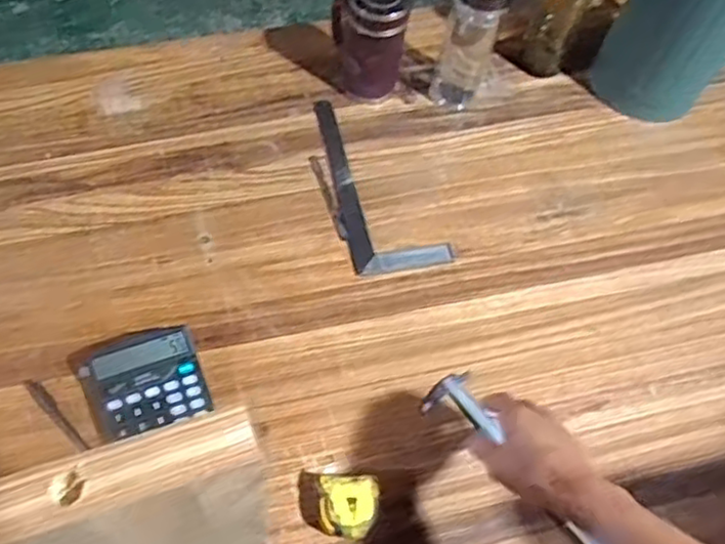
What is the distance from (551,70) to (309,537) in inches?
30.24

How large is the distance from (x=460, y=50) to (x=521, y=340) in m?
0.406

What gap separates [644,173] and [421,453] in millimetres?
571

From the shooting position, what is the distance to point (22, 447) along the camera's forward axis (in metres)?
0.718

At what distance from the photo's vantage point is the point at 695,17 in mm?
927

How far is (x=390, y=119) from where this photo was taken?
1.014 m

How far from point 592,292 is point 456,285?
18.4 centimetres

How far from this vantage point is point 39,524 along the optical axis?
187 mm

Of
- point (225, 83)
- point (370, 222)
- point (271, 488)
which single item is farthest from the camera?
point (225, 83)

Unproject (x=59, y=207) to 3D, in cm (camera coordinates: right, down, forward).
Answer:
(-40.2, -8.5, 87.6)

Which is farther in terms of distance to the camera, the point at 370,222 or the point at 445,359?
the point at 370,222

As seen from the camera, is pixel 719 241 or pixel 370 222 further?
pixel 719 241

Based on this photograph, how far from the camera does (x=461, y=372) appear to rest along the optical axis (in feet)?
2.705

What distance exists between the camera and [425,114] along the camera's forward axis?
1.031m

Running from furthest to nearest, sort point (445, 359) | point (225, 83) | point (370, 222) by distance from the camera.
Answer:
point (225, 83) > point (370, 222) > point (445, 359)

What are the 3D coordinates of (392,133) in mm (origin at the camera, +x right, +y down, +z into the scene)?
(40, -197, 1000)

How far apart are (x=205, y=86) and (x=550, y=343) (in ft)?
1.984

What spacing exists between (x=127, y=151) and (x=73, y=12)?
59.97 inches

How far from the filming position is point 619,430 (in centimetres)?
83.1

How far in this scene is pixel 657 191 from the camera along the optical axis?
1061 millimetres

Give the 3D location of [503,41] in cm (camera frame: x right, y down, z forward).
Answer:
(20.9, -35.0, 108.2)

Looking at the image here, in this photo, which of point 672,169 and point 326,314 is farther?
point 672,169

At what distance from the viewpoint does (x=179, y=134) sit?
3.152 feet
